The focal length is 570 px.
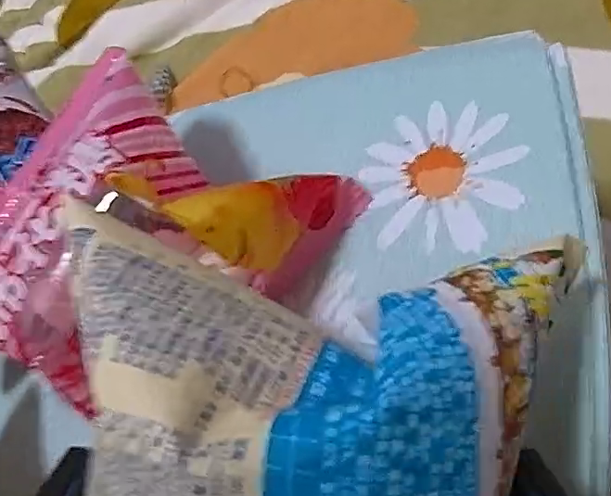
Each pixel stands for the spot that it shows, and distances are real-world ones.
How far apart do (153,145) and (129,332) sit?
0.265ft

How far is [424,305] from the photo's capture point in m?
0.09

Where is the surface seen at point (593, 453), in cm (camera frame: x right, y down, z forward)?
(6.9, 4.7, 11.7)

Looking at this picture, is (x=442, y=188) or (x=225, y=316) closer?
(x=225, y=316)

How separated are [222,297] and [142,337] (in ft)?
0.05

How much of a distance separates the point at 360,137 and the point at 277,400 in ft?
0.40

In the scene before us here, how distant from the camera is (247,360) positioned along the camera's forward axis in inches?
3.30

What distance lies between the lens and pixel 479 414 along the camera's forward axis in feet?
0.26

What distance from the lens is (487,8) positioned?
1.374 feet

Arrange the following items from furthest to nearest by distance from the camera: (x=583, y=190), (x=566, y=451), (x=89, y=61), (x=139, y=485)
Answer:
(x=89, y=61), (x=583, y=190), (x=566, y=451), (x=139, y=485)

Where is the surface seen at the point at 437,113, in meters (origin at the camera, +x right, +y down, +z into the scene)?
(0.042, -0.044, 0.178)

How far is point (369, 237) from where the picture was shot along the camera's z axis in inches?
6.65

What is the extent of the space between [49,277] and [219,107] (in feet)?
0.39

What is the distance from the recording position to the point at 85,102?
6.37 inches

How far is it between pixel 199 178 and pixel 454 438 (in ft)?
0.35

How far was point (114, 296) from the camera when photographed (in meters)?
0.09

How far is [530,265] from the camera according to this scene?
0.10 metres

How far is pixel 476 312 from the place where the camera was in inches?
3.44

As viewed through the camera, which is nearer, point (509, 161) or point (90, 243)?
point (90, 243)

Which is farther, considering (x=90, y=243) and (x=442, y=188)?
(x=442, y=188)

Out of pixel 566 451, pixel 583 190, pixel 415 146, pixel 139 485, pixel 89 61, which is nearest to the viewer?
pixel 139 485

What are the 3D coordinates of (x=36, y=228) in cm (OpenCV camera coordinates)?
(-6.9, -0.6, 13.5)

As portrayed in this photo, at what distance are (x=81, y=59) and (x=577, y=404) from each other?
2.050 ft
